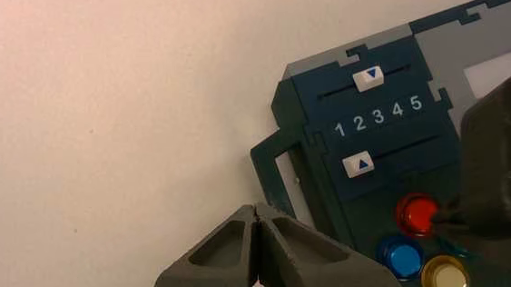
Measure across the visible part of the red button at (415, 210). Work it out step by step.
True size ≈ 2.9 cm
Opposite edges: (410, 234), (420, 194)
Size in pixels = √((420 - 410)² + (234 - 194)²) = 41 px
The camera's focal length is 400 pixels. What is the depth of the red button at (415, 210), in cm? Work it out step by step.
Depth = focal length · true size / size in pixels = 400 · 2.9 / 41 = 28.3 cm
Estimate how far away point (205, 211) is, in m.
0.37
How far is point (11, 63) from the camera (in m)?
0.39
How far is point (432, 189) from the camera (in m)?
0.28
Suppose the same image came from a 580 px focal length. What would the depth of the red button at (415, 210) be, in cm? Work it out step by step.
Depth = focal length · true size / size in pixels = 580 · 2.9 / 41 = 41.0 cm
